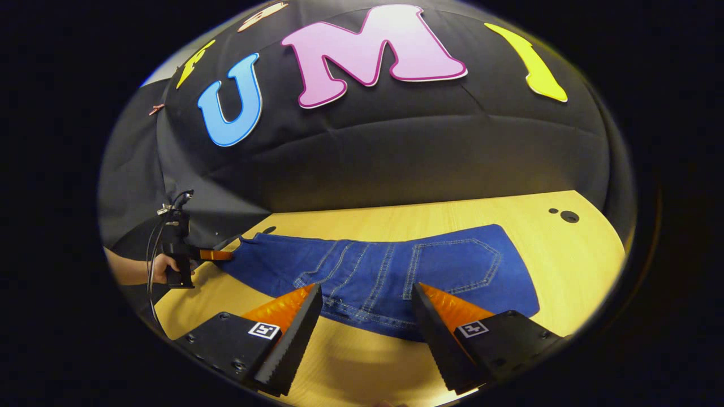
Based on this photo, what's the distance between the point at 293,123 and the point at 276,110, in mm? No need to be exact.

About 68 mm, straight-line.

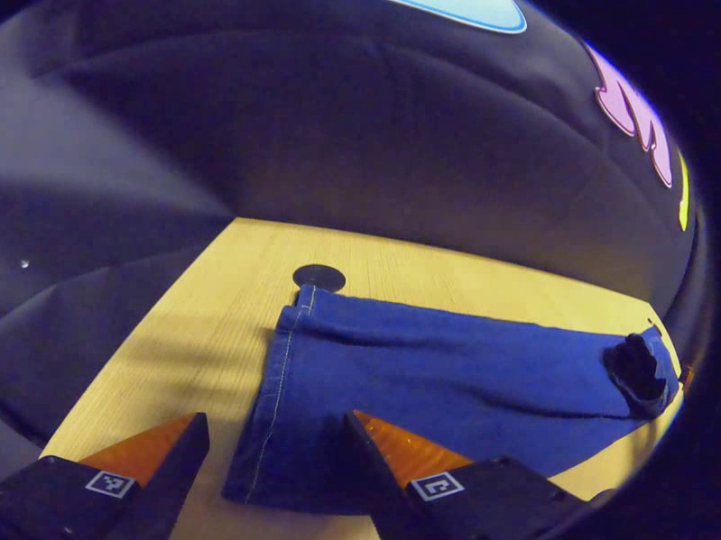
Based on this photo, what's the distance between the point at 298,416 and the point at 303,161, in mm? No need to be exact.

About 294 mm, straight-line.

